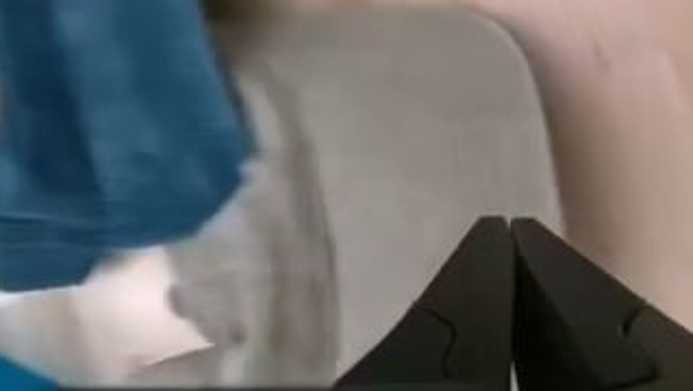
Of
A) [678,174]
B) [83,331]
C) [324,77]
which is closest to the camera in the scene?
[678,174]

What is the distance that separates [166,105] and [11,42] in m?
0.074

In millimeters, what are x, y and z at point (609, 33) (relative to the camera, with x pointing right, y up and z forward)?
(79, 49, 200)

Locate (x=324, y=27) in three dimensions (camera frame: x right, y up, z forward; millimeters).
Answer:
(-7, 61, 255)

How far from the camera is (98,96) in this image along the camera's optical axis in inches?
11.33

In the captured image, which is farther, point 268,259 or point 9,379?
point 9,379

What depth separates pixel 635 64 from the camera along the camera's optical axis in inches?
7.79

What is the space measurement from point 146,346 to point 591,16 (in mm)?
286

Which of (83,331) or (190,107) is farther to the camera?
(83,331)

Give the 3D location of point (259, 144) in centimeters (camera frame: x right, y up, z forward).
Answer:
(-3.1, 1.9, 26.4)

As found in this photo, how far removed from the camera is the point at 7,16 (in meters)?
0.292

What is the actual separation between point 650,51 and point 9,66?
24.4 centimetres

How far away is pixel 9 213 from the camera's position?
1.044ft

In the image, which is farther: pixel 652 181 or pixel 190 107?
pixel 190 107

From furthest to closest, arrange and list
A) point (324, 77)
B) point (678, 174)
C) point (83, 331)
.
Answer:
point (83, 331) > point (324, 77) > point (678, 174)

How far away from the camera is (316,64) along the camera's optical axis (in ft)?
0.825

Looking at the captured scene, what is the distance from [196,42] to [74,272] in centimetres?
15.1

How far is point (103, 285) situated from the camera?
0.397 metres

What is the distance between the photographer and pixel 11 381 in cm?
45.8

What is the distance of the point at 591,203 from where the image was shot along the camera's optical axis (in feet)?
0.713

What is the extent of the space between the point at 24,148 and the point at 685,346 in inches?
11.32

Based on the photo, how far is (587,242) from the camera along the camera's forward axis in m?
0.222

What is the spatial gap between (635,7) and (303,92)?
0.118m
